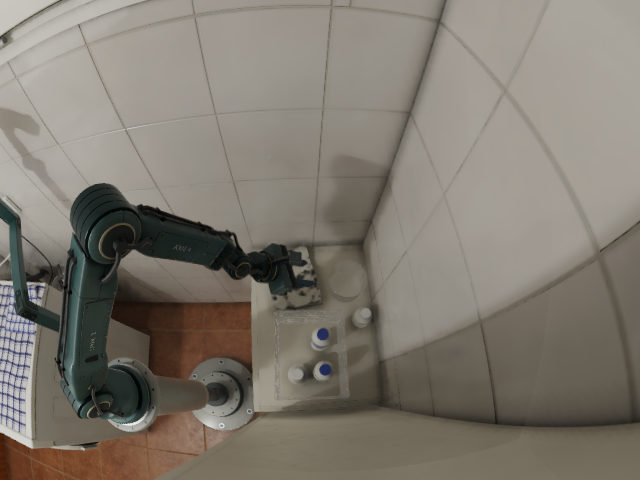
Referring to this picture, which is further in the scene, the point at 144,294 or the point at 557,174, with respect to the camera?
the point at 144,294

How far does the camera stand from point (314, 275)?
93.6 centimetres

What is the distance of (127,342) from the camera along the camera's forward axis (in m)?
1.149

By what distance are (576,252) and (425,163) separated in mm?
345

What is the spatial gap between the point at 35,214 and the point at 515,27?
4.150 feet

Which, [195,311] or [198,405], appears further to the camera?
[195,311]

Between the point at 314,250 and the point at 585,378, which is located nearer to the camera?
the point at 585,378

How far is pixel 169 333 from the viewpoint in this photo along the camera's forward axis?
4.690ft

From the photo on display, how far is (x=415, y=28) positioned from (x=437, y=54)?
5.6 centimetres

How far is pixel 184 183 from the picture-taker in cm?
66.7

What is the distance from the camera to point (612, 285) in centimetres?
14.7

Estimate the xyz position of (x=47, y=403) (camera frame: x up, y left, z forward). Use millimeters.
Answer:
(-524, 872, 547)

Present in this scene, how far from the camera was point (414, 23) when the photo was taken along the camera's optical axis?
364 mm

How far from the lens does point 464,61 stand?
1.059 feet

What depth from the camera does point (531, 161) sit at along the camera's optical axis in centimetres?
23.9

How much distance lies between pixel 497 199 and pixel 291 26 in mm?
381

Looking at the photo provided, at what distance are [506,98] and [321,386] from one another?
0.819 metres

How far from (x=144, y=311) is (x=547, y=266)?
180.1cm

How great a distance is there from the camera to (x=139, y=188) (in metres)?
0.657

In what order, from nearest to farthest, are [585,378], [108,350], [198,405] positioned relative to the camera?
1. [585,378]
2. [198,405]
3. [108,350]

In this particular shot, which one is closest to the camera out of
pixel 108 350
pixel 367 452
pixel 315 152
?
pixel 367 452

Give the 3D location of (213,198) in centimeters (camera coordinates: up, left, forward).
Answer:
(10.9, 27.9, 73.4)

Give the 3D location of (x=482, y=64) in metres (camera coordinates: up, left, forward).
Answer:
(0.222, -0.206, 0.288)
